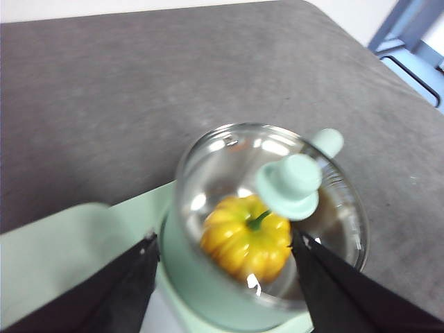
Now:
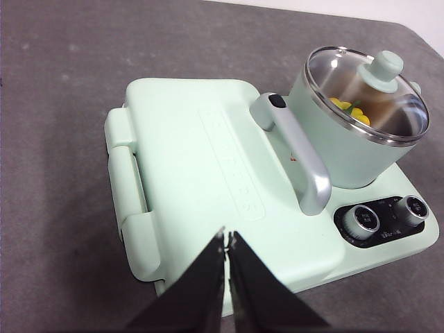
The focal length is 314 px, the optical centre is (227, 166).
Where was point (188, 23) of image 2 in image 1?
[17, 67]
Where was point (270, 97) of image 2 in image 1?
hidden
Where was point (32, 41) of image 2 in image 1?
out of view
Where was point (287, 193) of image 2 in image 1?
out of view
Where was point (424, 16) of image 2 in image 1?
out of view
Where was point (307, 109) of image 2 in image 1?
[191, 273]
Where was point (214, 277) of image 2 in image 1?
on the gripper
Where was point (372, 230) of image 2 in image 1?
out of view
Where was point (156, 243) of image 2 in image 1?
out of view
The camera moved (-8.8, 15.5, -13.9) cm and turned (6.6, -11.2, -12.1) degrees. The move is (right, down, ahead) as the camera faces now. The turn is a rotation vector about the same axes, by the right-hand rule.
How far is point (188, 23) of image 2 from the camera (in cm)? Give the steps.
Same point in image 1: (17, 67)
Lens distortion: small
Corrected for the turn = (17, 67) rotated by (-6.6, 11.2, 12.1) degrees = (119, 82)
Disparity in x = 119 − 188 = -69 px
Pixels from centre = 119 − 227 = -108 px
Depth = (focal length × move right − pixels from centre × move ahead) ÷ disparity = (314 × (-8.8) − (-108) × (-13.9)) ÷ (-69) = (-2763.2 − 1501.2) ÷ (-69) = -4264.4 ÷ (-69) = 61.8 cm
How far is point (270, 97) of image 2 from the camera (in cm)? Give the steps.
Same point in image 1: hidden, so can't triangulate
Depth by eye ≈ 33.6 cm
